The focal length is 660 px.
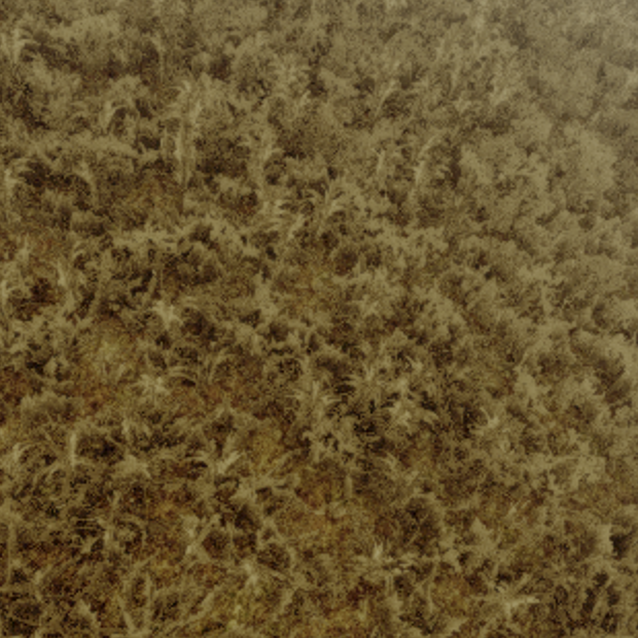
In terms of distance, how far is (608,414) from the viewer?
6076 mm

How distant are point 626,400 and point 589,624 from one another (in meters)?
2.07

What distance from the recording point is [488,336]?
6237mm

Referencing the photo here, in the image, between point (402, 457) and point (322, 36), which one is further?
point (322, 36)

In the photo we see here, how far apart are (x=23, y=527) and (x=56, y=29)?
16.0 ft

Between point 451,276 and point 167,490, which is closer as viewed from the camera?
point 167,490

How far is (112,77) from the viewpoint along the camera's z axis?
7290 mm

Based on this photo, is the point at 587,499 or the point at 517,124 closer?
the point at 587,499

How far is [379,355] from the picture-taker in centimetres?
569

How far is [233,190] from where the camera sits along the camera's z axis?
6511mm

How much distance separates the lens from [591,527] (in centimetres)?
565

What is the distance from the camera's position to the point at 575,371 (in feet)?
21.6

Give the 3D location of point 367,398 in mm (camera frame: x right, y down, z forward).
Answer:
(449, 657, 5629)

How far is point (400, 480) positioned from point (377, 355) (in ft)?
3.80

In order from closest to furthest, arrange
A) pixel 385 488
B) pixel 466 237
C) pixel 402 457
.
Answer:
pixel 385 488 → pixel 402 457 → pixel 466 237

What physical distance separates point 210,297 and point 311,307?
109 cm

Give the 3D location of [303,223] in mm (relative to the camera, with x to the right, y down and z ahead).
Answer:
(-98, -921, 6364)

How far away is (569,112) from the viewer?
28.1 feet

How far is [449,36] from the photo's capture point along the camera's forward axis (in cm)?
771

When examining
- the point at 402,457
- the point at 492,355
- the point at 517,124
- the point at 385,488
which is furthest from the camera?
the point at 517,124

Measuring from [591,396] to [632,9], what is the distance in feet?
21.7

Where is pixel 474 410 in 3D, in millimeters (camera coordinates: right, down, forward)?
(1460, 840, 5975)

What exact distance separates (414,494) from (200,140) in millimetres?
4130
